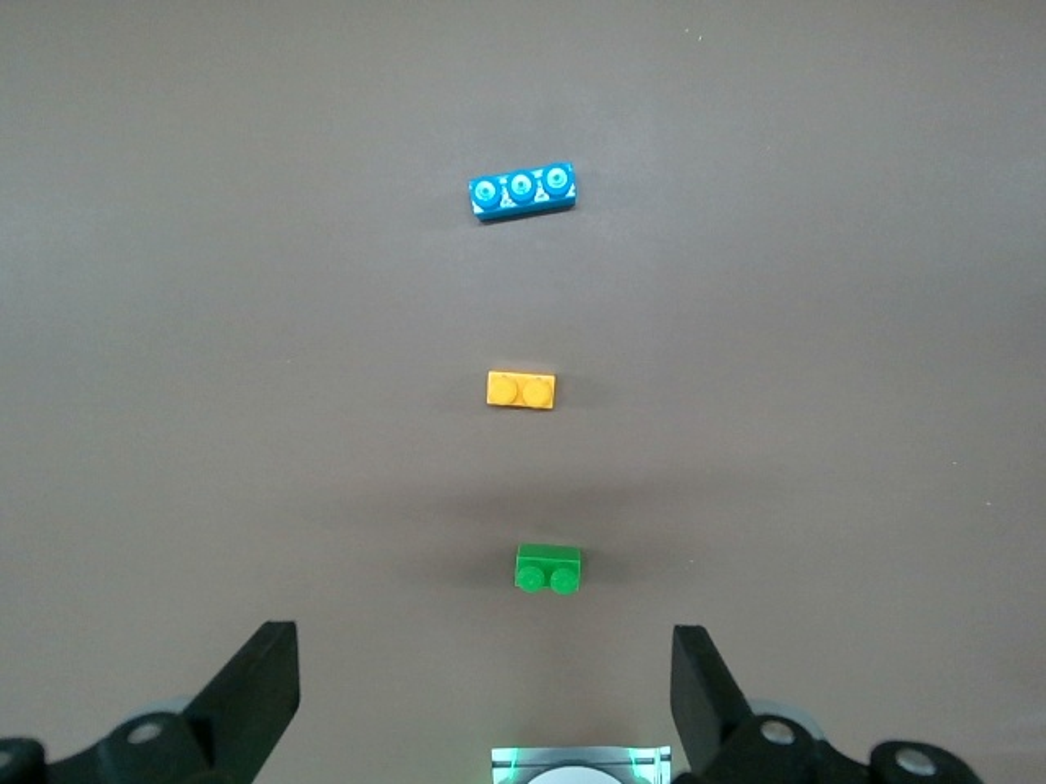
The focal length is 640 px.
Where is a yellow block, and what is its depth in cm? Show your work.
Location: (525, 391)
Endpoints: (487, 387), (552, 392)
Size in pixels = √((552 − 487)² + (392 − 387)²) = 65 px
Real size ≈ 6.1 cm
Distance = focal length × real size / size in pixels = 640 × 6.1 / 65 = 60.1 cm
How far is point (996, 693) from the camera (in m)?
0.661
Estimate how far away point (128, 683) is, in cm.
69.5
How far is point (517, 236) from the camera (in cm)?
61.0
